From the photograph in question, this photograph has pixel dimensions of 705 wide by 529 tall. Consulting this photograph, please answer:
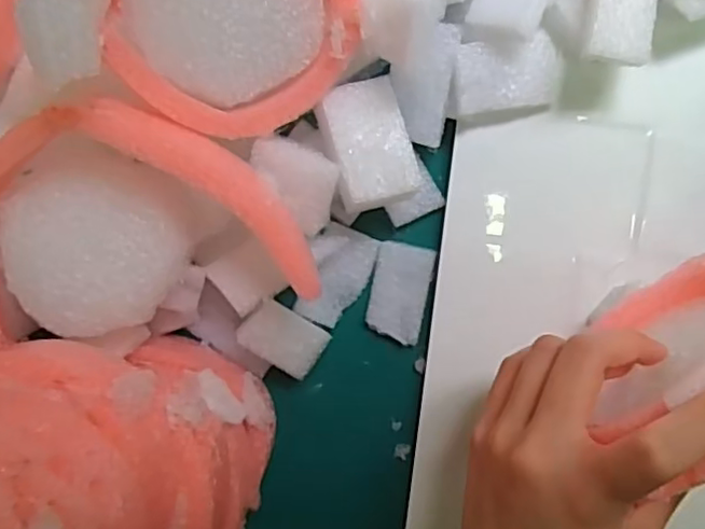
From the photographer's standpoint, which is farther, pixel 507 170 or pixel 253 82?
pixel 507 170

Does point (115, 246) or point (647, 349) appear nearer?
point (647, 349)

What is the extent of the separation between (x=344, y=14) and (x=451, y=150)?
0.086 meters

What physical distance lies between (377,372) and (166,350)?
0.340 feet

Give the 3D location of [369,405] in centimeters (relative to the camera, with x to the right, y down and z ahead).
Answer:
(0.9, 7.2, 34.5)

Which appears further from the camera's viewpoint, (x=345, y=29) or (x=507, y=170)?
(x=507, y=170)

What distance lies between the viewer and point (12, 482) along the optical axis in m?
0.179

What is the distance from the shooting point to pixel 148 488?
232 millimetres

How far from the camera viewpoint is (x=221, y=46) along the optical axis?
25.5cm

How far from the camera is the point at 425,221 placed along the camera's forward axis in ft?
1.060

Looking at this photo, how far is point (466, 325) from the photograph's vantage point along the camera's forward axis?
329mm

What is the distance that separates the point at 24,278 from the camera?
0.912 feet

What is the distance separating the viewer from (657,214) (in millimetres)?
309

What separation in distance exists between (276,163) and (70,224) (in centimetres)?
8.7

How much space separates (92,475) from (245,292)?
0.363 feet

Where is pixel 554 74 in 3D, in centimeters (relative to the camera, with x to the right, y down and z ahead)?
(9.3, -8.8, 30.0)

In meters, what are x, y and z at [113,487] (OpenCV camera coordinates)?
(-0.074, 0.069, 0.214)

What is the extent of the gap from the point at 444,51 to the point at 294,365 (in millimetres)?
162

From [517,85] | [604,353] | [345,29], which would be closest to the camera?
[604,353]

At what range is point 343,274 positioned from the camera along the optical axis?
0.329 metres

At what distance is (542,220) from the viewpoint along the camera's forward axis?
0.318 metres

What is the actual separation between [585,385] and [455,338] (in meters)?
0.110

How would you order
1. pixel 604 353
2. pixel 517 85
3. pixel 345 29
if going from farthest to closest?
pixel 517 85 > pixel 345 29 > pixel 604 353
